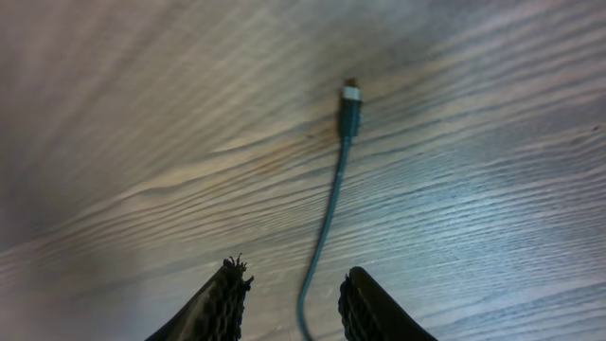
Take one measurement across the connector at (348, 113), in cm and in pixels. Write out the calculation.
True size: about 3.3 cm
Edges: (346, 138), (353, 79)
Size in pixels = sqrt((353 - 346)^2 + (138 - 79)^2) = 59 px
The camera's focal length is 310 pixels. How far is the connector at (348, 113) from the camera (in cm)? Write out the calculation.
Distance = focal length * true size / size in pixels = 310 * 3.3 / 59 = 17.3 cm
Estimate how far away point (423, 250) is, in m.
0.202
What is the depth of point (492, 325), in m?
0.212
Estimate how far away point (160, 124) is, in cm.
21.1
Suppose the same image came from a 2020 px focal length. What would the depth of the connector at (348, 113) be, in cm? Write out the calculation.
Distance = focal length * true size / size in pixels = 2020 * 3.3 / 59 = 113.0 cm
